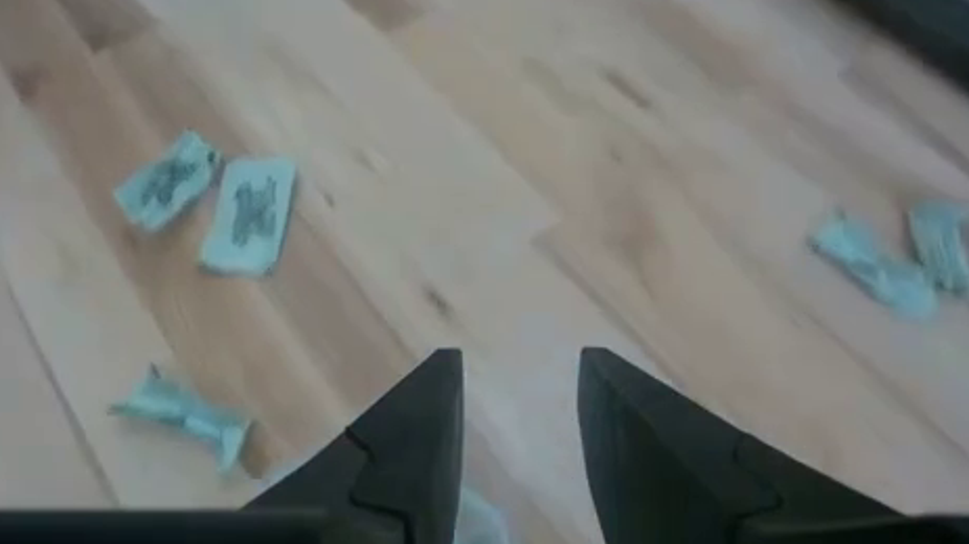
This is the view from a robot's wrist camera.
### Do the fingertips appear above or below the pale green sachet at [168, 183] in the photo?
Below

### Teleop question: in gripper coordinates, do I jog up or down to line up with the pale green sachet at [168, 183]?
Down

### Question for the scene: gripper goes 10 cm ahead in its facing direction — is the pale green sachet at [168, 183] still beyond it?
Yep

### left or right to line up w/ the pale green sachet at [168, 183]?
Left

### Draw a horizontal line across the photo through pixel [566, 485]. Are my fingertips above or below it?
Above

